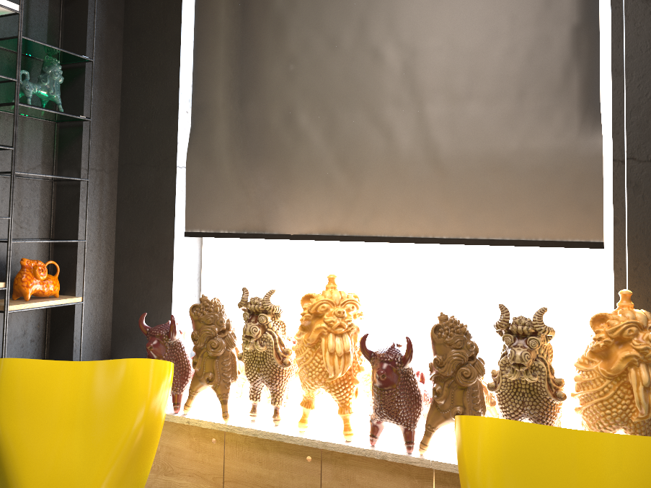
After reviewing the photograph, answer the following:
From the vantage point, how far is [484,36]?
294 cm

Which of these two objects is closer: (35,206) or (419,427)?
(419,427)

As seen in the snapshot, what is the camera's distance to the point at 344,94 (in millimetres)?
3220

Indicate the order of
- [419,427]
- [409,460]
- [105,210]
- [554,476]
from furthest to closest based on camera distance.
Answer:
[105,210] > [419,427] > [409,460] > [554,476]

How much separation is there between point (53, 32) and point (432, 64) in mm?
2166

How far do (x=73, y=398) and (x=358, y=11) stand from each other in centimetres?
222

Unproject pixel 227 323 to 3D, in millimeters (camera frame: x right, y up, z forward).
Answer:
(-430, -345, 2830)

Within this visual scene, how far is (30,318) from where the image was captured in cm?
352

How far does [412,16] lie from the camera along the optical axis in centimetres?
307

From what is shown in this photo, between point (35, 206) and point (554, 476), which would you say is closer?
point (554, 476)

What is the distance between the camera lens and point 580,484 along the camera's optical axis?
164 cm

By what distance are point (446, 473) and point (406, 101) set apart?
1.68m

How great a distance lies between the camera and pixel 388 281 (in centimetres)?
344

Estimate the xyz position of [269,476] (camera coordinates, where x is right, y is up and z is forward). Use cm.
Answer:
(-23, -95, 272)

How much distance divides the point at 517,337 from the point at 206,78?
2252mm

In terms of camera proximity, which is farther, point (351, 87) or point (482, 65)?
point (351, 87)

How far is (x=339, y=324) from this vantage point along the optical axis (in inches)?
98.1

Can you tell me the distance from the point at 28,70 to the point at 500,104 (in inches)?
98.7

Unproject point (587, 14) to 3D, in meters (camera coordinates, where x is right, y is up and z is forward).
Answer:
(1.16, 1.01, 2.77)

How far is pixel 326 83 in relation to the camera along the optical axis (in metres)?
3.26

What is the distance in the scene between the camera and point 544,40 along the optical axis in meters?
2.83

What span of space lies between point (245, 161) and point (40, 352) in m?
1.57

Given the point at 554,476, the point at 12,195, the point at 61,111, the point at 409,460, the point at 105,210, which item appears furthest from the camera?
the point at 105,210
